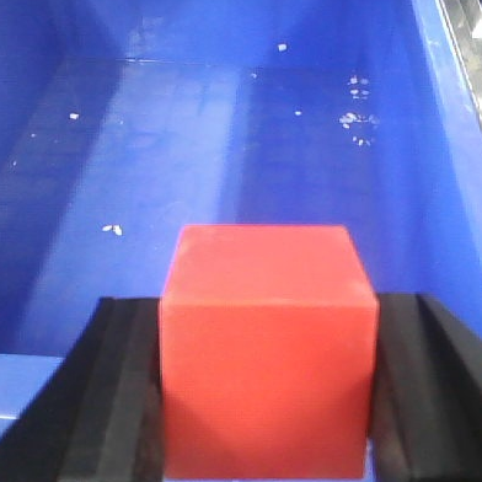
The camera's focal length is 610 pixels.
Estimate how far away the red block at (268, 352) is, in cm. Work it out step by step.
Actual span ≈ 3.4 cm
Endpoints: (159, 352), (375, 352)
Span in the image = 375 − 159 = 216 px
Depth = focal length × actual span ÷ span in the image = 610 × 3.4 ÷ 216 = 9.6 cm
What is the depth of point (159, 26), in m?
0.601
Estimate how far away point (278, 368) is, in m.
0.096
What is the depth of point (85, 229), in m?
0.459
